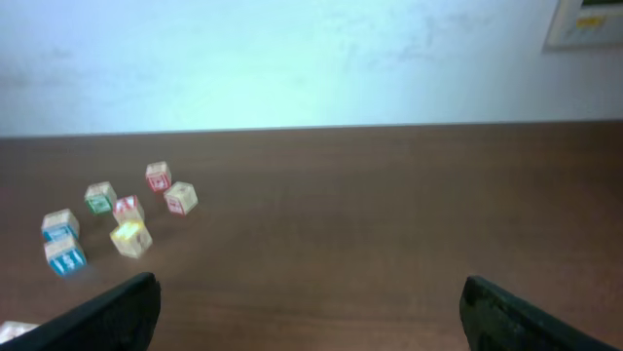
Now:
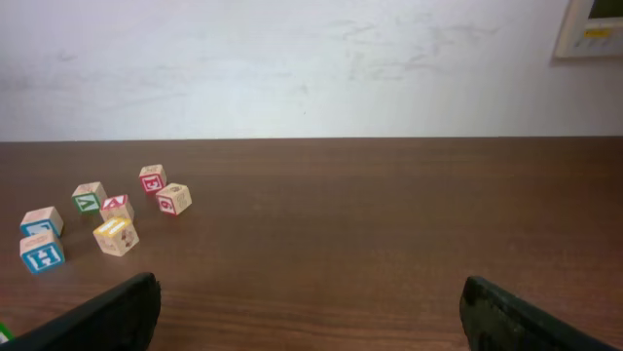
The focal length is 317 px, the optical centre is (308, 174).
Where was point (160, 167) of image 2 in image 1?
[164, 165]
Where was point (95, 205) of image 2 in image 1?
[108, 206]
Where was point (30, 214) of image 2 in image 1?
[49, 218]
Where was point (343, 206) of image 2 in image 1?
[340, 201]
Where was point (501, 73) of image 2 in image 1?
[495, 62]
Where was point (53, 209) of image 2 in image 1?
[68, 212]
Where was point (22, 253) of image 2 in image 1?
[48, 256]
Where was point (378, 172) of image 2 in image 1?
[373, 164]
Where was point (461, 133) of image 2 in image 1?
[456, 120]
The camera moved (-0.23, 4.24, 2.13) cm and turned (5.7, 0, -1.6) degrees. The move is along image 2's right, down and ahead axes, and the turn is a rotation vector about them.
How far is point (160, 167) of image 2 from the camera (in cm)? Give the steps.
Match in image 1: (164, 165)
Lens distortion: small
With the camera's turn undone = (164, 165) rotated by (-5.7, 0, 1.6) degrees = (164, 193)
Shift in y = 193 − 167 = 26 px
Pixels from centre = 193 − 174 = 19 px
Depth = (focal length × move down − pixels from centre × move ahead) / shift = (317 × 4.24 − 19 × 2.13) / 26 = (1344.08 − 40.47) / 26 = 1303.61 / 26 = 50.1 cm
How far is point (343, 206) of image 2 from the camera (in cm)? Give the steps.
Match in image 1: (340, 201)
Lens distortion: small
With the camera's turn undone = (340, 201) rotated by (-5.7, 0, 1.6) degrees = (339, 234)
Shift in y = 234 − 206 = 28 px
Pixels from centre = 234 − 174 = 60 px
Depth = (focal length × move down − pixels from centre × move ahead) / shift = (317 × 4.24 − 60 × 2.13) / 28 = (1344.08 − 127.8) / 28 = 1216.28 / 28 = 43.4 cm
